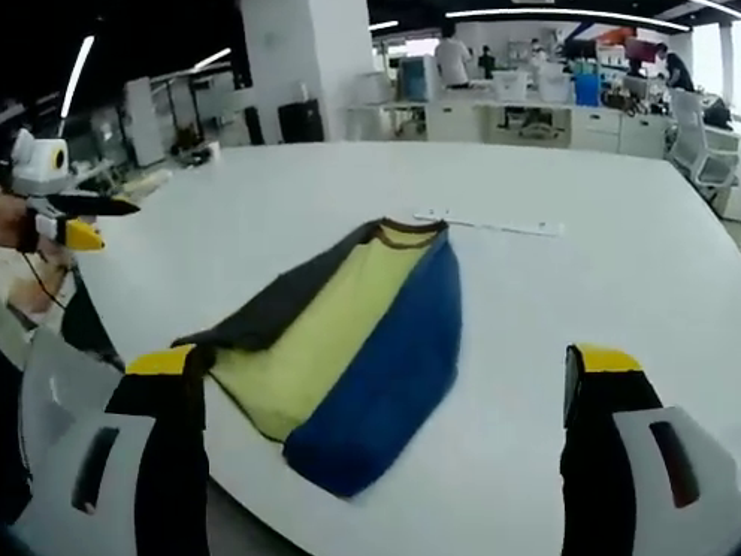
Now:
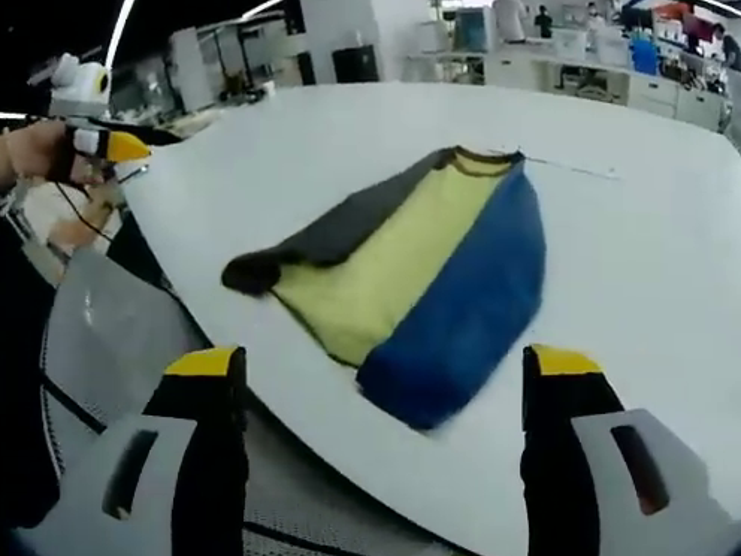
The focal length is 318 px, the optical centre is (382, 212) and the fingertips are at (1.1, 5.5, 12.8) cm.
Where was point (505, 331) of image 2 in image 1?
[418, 405]
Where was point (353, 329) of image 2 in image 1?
[278, 410]
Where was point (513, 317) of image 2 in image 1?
[426, 392]
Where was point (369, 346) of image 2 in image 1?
[293, 425]
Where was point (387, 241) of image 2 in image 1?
[311, 324]
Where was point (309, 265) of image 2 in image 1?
[241, 349]
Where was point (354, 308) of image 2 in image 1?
[279, 390]
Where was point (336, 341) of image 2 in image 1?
[265, 420]
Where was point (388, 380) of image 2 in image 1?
[311, 455]
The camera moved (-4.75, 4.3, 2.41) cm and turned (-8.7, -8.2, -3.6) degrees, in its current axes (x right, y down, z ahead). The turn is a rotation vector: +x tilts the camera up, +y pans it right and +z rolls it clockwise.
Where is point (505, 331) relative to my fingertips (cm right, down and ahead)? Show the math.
Match in image 1: (418, 405)
Lens distortion: too large to triangulate
Depth ≈ 25.4 cm
Right of the camera ≈ 11.0 cm
Down from the camera ≈ 10.6 cm
Offset = (right, down, depth) - fingertips = (11.0, 10.6, 25.4) - (1.1, 5.5, 12.8) = (9.9, 5.1, 12.6) cm
Would closing now pinch that exact spot? no
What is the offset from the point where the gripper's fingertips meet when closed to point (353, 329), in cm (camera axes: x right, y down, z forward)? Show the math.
Match in image 1: (278, 410)
Lens distortion: too large to triangulate
Depth ≈ 27.7 cm
Right of the camera ≈ -2.7 cm
Down from the camera ≈ 10.8 cm
Offset = (right, down, depth) - fingertips = (-2.7, 10.8, 27.7) - (1.1, 5.5, 12.8) = (-3.8, 5.3, 14.9) cm
Would closing now pinch that exact spot? no
